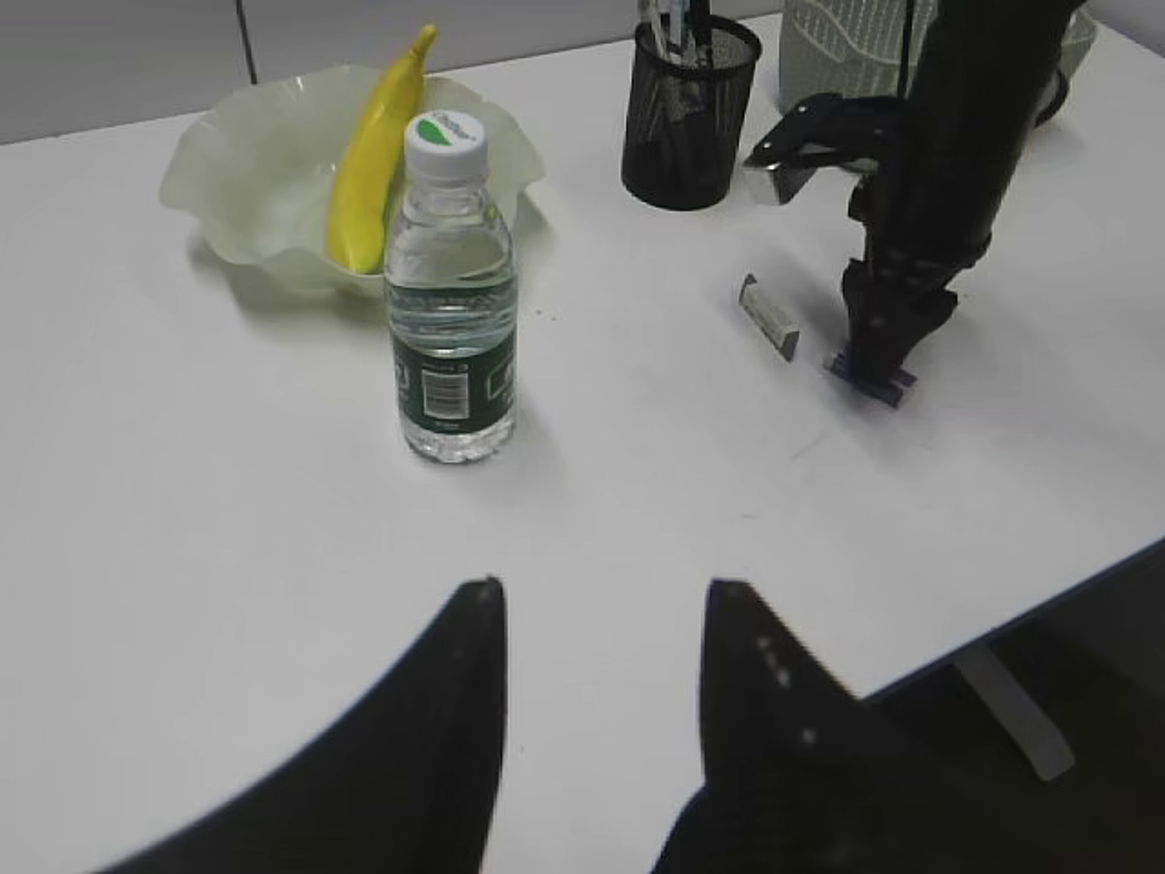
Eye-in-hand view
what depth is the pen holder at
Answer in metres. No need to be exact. 0.57 meters
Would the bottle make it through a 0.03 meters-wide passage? no
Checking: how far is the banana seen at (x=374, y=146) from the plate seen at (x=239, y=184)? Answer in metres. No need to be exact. 0.09 meters
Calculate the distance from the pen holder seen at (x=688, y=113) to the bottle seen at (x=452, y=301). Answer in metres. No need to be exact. 0.27 meters
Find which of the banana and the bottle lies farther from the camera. the banana
